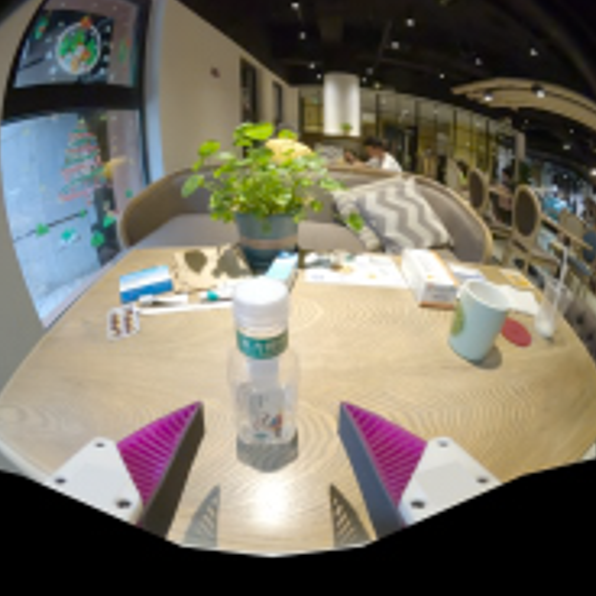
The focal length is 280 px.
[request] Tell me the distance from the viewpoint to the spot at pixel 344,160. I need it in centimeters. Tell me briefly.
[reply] Roughly 311.7 centimeters from the viewpoint.
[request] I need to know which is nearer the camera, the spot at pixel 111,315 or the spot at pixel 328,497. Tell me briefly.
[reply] The spot at pixel 328,497 is closer to the camera.
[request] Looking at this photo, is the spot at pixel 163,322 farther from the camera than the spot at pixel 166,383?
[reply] yes
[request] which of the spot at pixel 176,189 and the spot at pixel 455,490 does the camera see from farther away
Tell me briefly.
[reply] The spot at pixel 176,189 is farther.
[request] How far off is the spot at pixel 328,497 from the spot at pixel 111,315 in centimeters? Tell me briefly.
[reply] Around 43.7 centimeters, point to point.
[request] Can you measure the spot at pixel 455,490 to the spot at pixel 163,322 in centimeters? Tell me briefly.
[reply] Best guess: 43.9 centimeters.
